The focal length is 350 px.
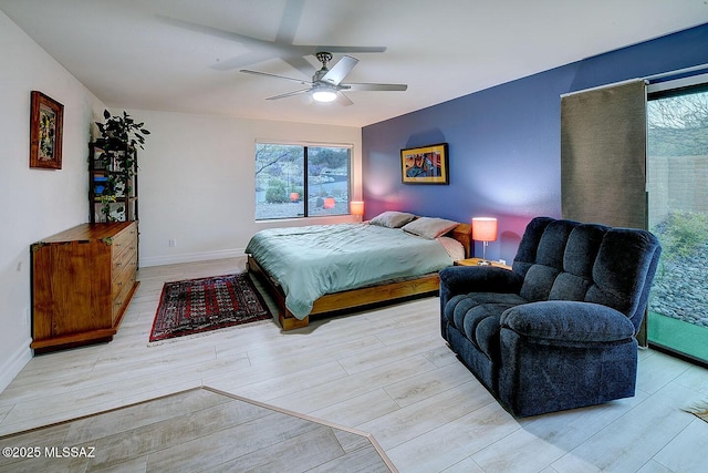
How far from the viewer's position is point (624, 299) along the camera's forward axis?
196 centimetres

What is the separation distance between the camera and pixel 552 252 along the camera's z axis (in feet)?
8.13

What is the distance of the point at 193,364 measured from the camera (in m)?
2.54

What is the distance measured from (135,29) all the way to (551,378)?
3.55m

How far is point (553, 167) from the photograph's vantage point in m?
3.45

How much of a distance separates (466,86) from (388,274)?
2388 millimetres

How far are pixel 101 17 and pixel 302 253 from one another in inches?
91.7

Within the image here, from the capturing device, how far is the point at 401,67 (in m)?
3.35

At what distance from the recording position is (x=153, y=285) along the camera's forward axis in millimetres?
4422

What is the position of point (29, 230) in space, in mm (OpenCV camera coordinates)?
(-2439, -42, 2602)

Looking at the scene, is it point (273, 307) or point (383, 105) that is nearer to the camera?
point (273, 307)

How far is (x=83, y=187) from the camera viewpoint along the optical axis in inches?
154

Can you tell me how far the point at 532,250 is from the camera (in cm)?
269

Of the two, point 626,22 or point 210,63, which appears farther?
point 210,63

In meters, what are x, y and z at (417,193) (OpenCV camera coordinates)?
(1.01, -0.68, 5.48)

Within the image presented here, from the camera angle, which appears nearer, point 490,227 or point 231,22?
point 231,22

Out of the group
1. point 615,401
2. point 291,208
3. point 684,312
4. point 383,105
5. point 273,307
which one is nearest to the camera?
point 615,401

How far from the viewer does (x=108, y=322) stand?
112 inches

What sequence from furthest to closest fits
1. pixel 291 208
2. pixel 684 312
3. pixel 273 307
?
pixel 291 208 > pixel 273 307 > pixel 684 312

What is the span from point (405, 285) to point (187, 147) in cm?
413

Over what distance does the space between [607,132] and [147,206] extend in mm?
5854

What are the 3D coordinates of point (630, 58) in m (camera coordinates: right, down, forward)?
(2.27, -1.46, 2.85)

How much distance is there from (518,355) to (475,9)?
214 cm
